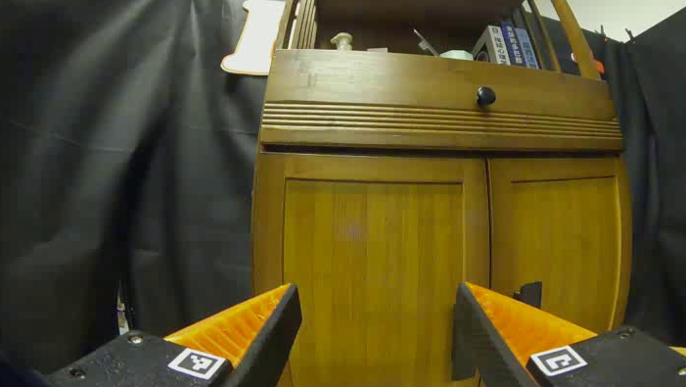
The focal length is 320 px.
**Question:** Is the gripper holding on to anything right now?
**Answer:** No, it looks empty.

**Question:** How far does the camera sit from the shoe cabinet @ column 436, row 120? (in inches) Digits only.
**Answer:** 12.7

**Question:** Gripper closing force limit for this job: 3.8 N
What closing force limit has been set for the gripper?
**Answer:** The gripper's closing force limit is 3.8 N.

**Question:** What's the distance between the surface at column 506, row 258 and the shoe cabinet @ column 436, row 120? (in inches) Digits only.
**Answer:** 7.7

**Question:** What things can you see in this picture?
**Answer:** I can see a wooden cabinet with a drawer and doors, some books and small items on top, dark curtains, and two gripper fingers with orange pads.

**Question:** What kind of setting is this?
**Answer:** Indoors, with dark cloth hanging behind.

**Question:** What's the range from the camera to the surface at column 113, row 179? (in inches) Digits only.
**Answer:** 17.1

